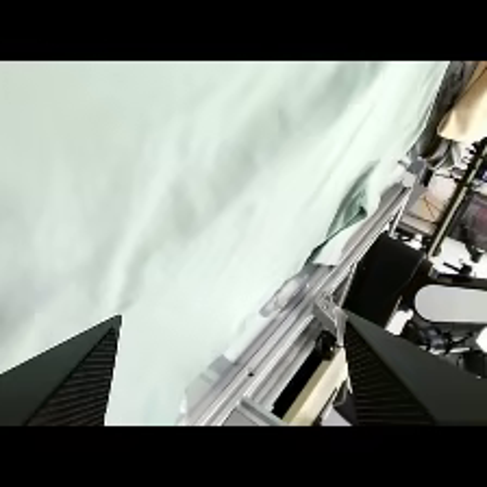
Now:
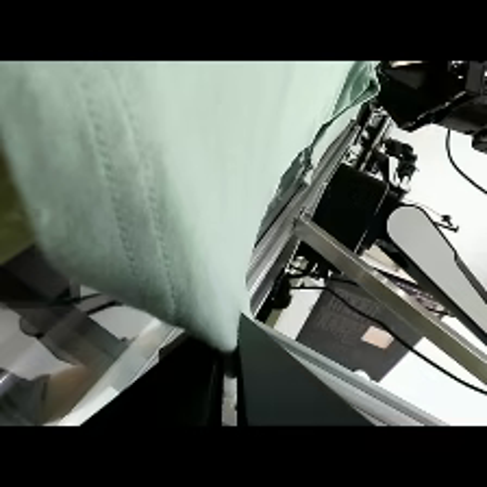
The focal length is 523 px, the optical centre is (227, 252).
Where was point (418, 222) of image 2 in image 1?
[436, 293]
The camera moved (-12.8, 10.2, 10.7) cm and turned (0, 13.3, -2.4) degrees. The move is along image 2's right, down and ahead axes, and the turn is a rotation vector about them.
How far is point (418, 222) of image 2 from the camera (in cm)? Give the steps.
Same point in image 1: (436, 293)
Lens distortion: small
Corrected for the turn = (436, 293) rotated by (0, -13.3, 2.4) degrees = (303, 296)
Shift in x = 303 − 418 = -115 px
Pixels from centre = 303 − 227 = 76 px
Depth = (focal length × move right − pixels from centre × move ahead) ÷ shift = (523 × (-12.8) − 76 × 10.7) ÷ (-115) = (-6694.4 − 813.2) ÷ (-115) = -7507.6 ÷ (-115) = 65.3 cm
